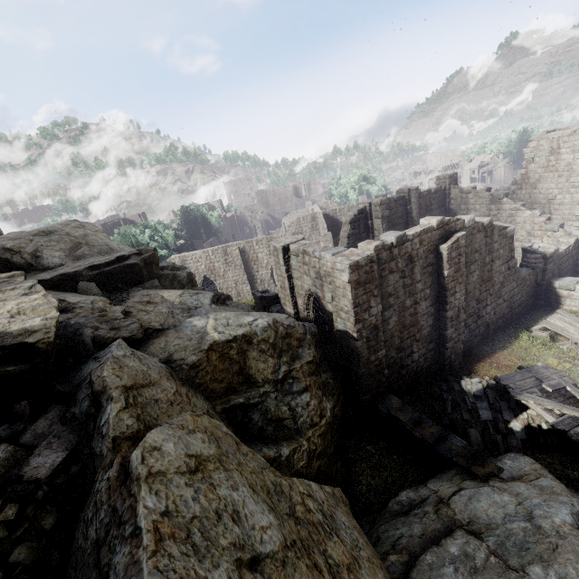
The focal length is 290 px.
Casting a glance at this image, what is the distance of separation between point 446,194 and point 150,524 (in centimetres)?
2957

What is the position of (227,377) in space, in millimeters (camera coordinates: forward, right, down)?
(7336, -1570, 2235)

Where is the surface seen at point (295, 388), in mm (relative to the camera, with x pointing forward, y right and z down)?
(8328, 169, 2850)

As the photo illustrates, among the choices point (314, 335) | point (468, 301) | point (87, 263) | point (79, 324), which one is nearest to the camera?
point (79, 324)

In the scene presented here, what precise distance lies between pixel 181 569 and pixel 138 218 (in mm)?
67258

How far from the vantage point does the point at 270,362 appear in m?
8.27

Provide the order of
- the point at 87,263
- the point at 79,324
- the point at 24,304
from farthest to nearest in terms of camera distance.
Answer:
the point at 87,263
the point at 79,324
the point at 24,304

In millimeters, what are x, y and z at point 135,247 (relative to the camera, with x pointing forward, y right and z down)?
(37719, -20097, -5481)

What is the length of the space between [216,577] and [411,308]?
37.1 ft

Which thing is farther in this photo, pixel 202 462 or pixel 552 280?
pixel 552 280

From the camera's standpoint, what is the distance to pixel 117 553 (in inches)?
104

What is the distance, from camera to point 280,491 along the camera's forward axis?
4.81 metres

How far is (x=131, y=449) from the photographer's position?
4.08 meters

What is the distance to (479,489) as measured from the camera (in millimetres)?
7766

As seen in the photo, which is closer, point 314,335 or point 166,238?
point 314,335

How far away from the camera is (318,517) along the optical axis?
4.98 m

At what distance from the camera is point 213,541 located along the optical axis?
2977mm

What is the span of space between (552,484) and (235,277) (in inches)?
1129

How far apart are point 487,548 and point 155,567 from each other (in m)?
7.74

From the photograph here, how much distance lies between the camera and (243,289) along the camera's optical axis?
32875 mm

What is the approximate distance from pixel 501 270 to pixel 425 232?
6913 millimetres

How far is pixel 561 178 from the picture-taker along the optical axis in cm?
2256

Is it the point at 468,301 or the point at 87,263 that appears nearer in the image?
the point at 87,263
